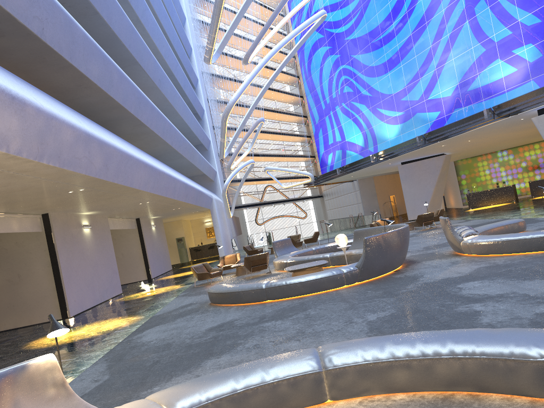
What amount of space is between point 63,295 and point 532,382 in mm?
14471

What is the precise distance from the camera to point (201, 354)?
696 centimetres

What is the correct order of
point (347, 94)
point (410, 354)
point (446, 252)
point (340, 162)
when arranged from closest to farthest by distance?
1. point (410, 354)
2. point (446, 252)
3. point (347, 94)
4. point (340, 162)

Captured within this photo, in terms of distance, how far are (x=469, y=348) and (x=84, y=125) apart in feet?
28.2

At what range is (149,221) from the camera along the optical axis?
1092 inches

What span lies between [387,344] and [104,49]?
16663mm

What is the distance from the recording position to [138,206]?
19.5 meters

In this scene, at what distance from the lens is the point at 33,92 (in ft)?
26.1

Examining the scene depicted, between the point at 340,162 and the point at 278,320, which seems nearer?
the point at 278,320

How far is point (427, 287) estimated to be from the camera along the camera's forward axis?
8.52 m

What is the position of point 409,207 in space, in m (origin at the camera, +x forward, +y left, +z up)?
(32.77, -9.59, 0.88)

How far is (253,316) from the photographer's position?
9.09 metres

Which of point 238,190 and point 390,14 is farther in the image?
point 238,190

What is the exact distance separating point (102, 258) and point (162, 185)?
4.59m

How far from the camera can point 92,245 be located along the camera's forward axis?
18092 mm

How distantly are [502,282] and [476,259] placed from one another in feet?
9.83

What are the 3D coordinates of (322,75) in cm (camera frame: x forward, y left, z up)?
(3759, -401, 1157)

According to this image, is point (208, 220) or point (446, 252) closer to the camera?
point (446, 252)

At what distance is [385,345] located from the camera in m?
4.22

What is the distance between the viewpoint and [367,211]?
4566 cm

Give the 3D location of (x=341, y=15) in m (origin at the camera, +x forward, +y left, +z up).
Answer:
(33.11, -4.91, 14.41)

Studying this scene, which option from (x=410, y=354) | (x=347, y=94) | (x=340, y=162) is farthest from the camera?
(x=340, y=162)

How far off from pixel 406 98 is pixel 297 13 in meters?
16.5
